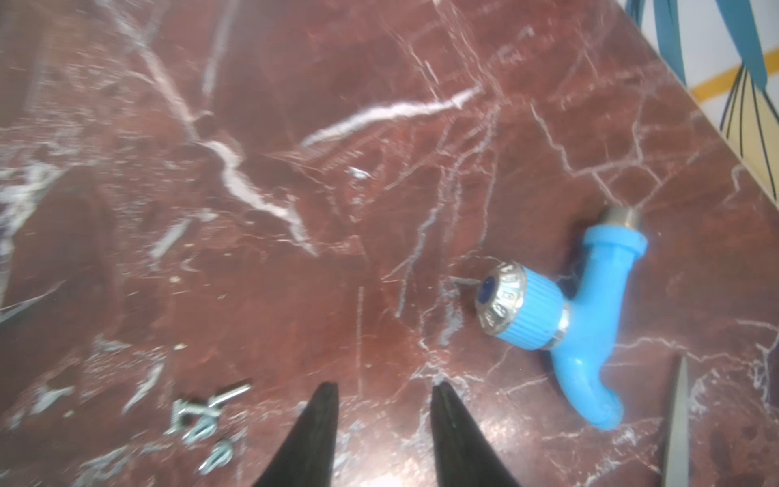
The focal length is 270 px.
Prompt: In the end effector's frame, what is the left/right and up/down move toward the screw at pixel (225, 396) in inches? Leave out the unit. Positive means left and down.
Response: +3.7, +2.4

Prompt: From the fingertips, how far forward (along the gripper axis) is the screw at pixel (225, 396) in inches? Leave out the unit.
Response: 1.7

Prompt: What's the fingertip-to-target distance if the target is the blue tap fitting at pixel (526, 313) in inches? Leave out the unit.
Response: 3.1

